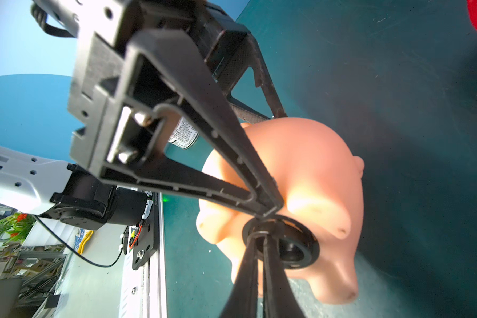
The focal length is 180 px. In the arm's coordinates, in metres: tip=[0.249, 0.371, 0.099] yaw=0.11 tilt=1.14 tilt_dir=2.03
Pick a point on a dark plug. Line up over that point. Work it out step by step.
Dark plug: at (296, 252)
Going straight down, the gripper lands at: (317, 261)
Error right in the image ≈ 0.016 m (measured parallel to the ground, though from here the point appears left of the landing spot)
Error up in the image ≈ 0.000 m
Image right, in the arm's axes = (cos(yaw), sin(yaw)) = (cos(0.11), sin(0.11)) = (0.994, 0.110)
Image up, in the arm's axes = (-sin(yaw), cos(yaw)) = (-0.110, 0.994)
Move = error right × image right + error up × image up = 0.016 × (0.994, 0.110) + 0.000 × (-0.110, 0.994) = (0.016, 0.002) m
Target = tip + move = (0.249, 0.371) + (0.016, 0.002) = (0.265, 0.373) m
Distance to move = √(0.016² + 0.002²) = 0.016 m
Lined up to begin with (within 0.02 m)? 0.016 < 0.02, so yes
